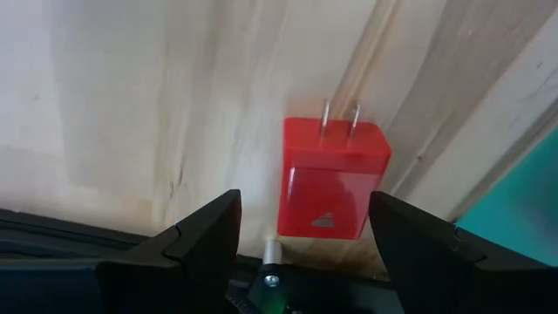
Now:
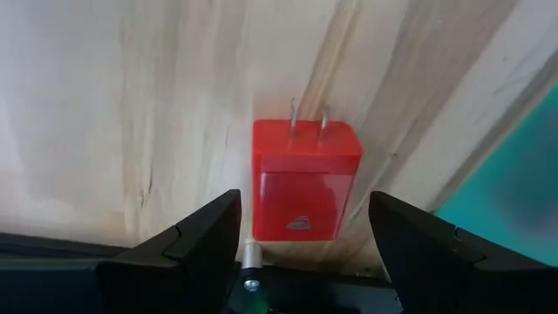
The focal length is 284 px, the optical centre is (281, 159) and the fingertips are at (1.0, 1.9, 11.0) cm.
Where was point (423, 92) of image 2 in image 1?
[453, 96]
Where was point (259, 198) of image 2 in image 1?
[287, 193]
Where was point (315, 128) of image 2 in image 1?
[345, 127]
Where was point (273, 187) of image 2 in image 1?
[300, 182]
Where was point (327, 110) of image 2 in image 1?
[357, 111]
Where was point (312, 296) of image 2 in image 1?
[330, 295]
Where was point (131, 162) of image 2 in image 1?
[164, 155]
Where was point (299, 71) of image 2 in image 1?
[332, 72]
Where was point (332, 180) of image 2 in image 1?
[359, 178]
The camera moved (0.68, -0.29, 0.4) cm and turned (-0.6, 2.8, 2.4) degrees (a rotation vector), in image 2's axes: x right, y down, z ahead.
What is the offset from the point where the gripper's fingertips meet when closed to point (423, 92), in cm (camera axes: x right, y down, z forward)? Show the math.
Match in image 1: (453, 96)
Lens distortion: small
With the camera's turn undone = (453, 96) rotated by (0.6, -2.8, -2.4) degrees = (432, 88)
Shift in x = 432 - 423 = 9 px, too small to triangulate
Estimated depth ~ 13.5 cm
Right of the camera = (x - centre x) * depth / focal length = (423 - 281) * 13.5 / 284 = 6.8 cm
Down from the camera = (y - centre y) * depth / focal length = (92 - 159) * 13.5 / 284 = -3.2 cm
Offset = (right, down, depth) - fingertips = (6.8, -3.2, 13.5) - (1.0, 1.9, 11.0) = (5.8, -5.1, 2.5) cm
Between the fingers? no
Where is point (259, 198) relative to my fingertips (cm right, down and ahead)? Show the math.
Match in image 1: (287, 193)
Lens distortion: small
With the camera's turn undone = (287, 193) rotated by (0.6, -2.8, -2.4) degrees = (274, 190)
Shift in x = 274 - 259 = 15 px
Pixels from centre = 274 - 281 = -7 px
Depth = (focal length * move right - pixels from centre * move ahead) / shift = (284 * 0.68 - (-7) * 0.4) / 15 = (193.12 - (-2.8)) / 15 = 195.92 / 15 = 13.1 cm
Right of the camera = (x - centre x) * depth / focal length = (259 - 281) * 13.1 / 284 = -1.0 cm
Down from the camera = (y - centre y) * depth / focal length = (198 - 159) * 13.1 / 284 = 1.8 cm
Offset = (right, down, depth) - fingertips = (-1.0, 1.8, 13.1) - (1.0, 1.9, 11.0) = (-2.0, -0.1, 2.1) cm
Between the fingers? no
